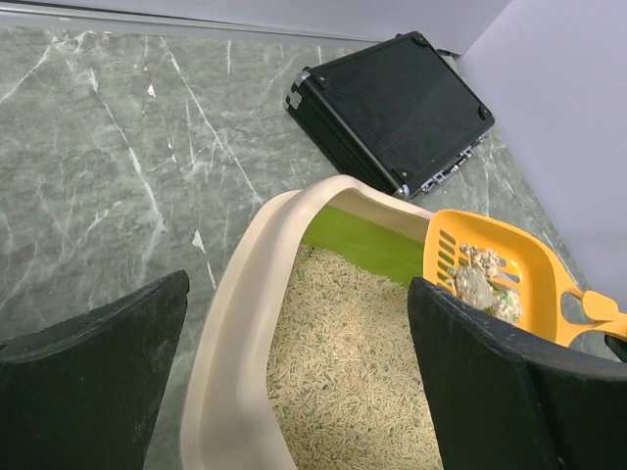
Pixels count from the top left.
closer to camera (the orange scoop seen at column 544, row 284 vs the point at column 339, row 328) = orange scoop seen at column 544, row 284
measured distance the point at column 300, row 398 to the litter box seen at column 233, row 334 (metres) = 0.13
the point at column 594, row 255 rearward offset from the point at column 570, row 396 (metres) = 0.61
